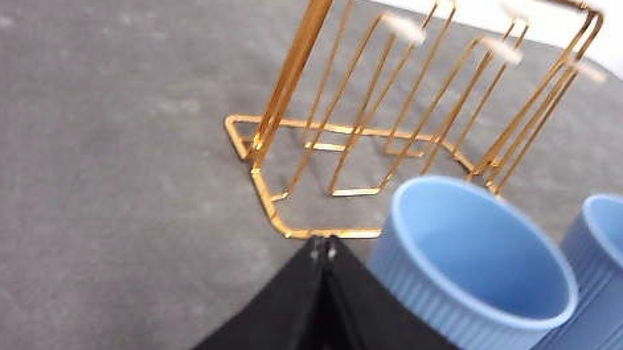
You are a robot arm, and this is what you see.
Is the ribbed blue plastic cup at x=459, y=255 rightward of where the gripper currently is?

Yes.

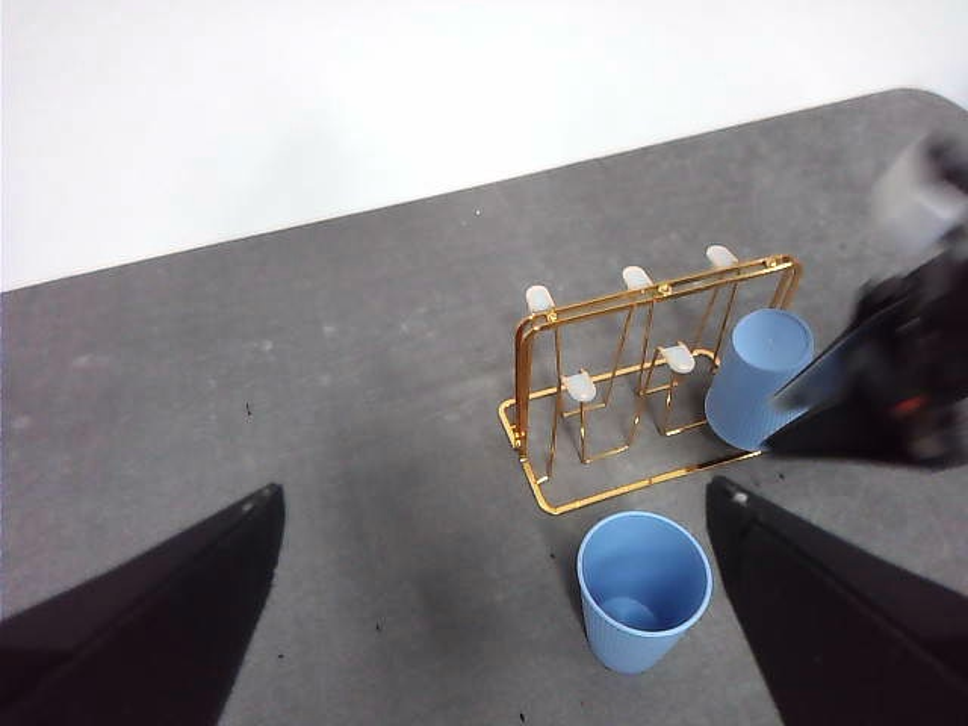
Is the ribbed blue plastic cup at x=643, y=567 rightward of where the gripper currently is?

Yes.

